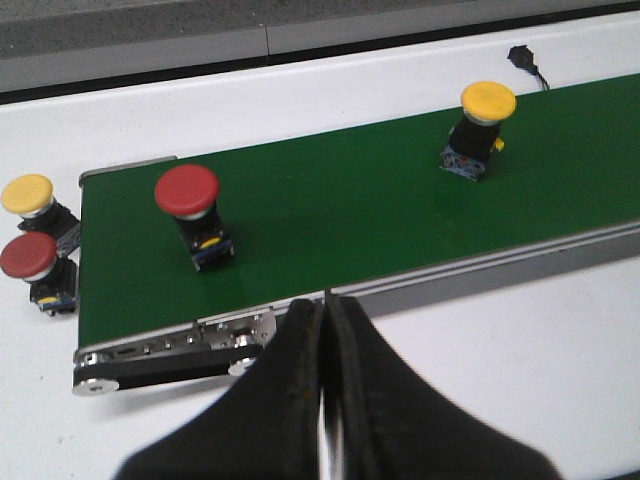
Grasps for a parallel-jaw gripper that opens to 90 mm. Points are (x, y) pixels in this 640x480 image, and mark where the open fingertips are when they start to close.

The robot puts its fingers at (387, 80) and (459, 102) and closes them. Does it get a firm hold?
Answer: No

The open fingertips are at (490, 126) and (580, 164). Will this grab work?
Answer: No

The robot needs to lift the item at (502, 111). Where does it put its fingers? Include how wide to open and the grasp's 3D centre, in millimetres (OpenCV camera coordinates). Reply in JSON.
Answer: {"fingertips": [[439, 116], [519, 138]], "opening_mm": 60, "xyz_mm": [119, -68, 370]}

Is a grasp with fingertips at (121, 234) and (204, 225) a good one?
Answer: No

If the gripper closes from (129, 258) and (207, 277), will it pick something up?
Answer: No

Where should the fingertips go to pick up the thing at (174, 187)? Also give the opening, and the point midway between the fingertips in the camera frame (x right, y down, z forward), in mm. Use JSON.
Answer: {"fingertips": [[151, 231], [240, 199]], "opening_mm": 60, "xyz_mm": [-80, -2, 318]}

